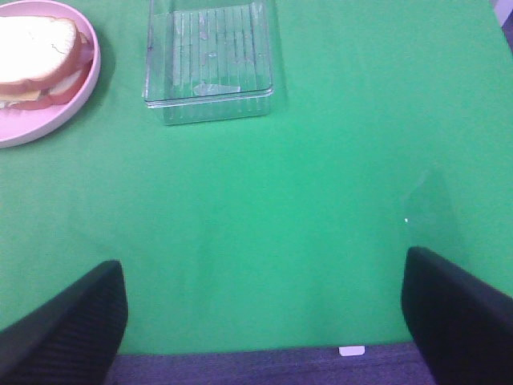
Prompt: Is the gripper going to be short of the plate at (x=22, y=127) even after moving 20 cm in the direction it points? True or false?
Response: True.

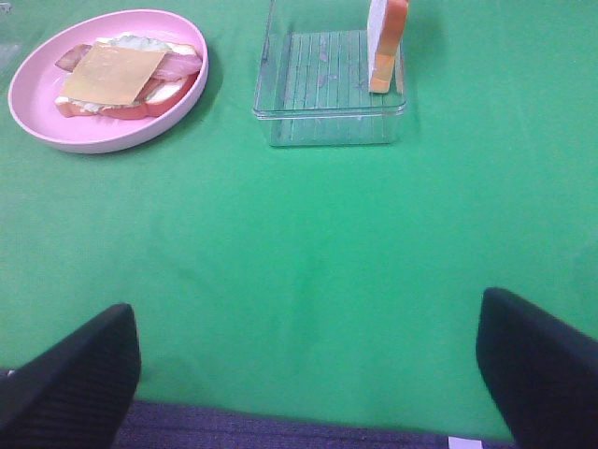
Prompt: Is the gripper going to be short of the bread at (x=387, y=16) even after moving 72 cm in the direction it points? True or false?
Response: False.

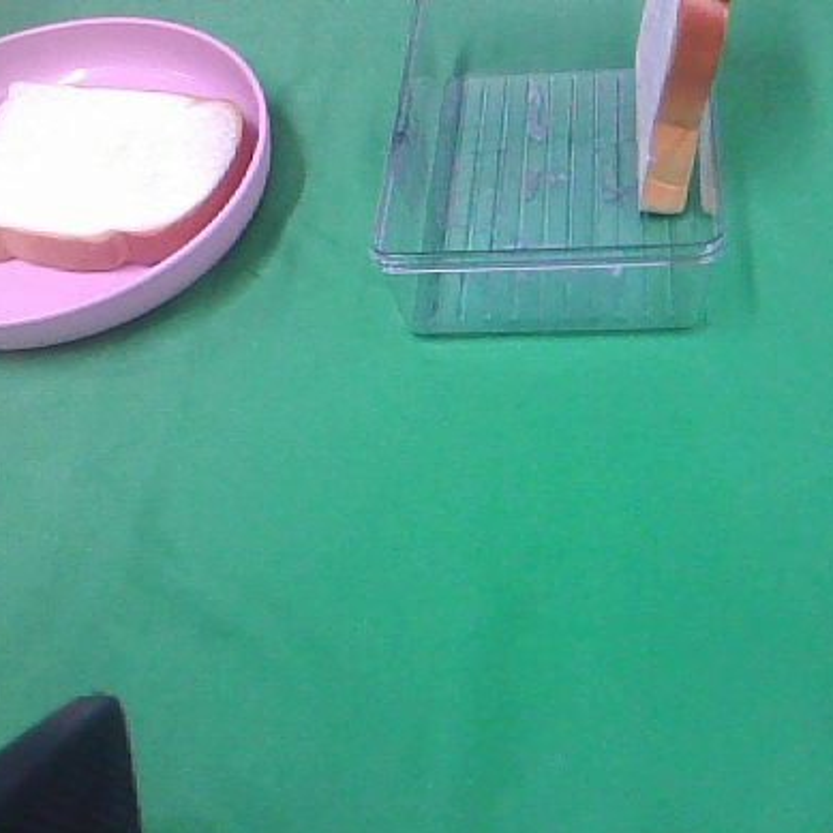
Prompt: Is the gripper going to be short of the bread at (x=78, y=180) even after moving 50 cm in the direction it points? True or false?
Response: False.

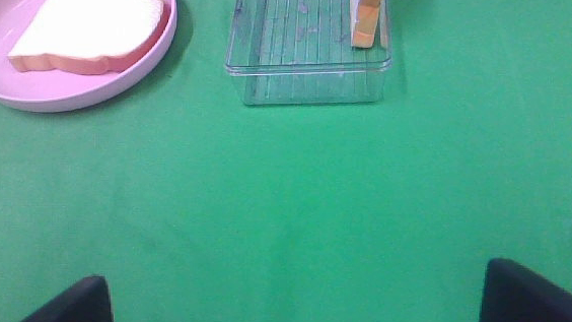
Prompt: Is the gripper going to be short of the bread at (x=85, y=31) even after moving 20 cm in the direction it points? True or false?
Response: True.

